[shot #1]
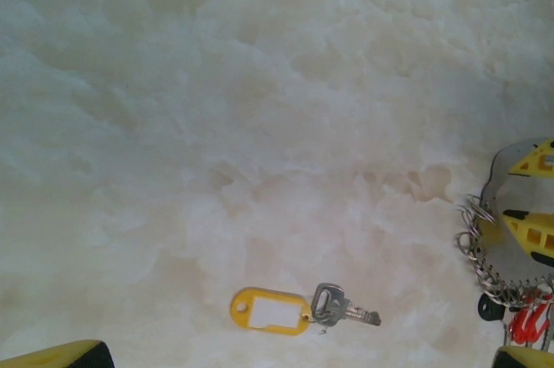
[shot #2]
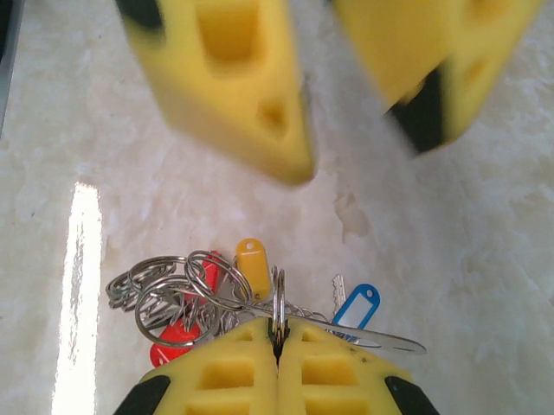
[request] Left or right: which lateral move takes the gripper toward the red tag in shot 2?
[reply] left
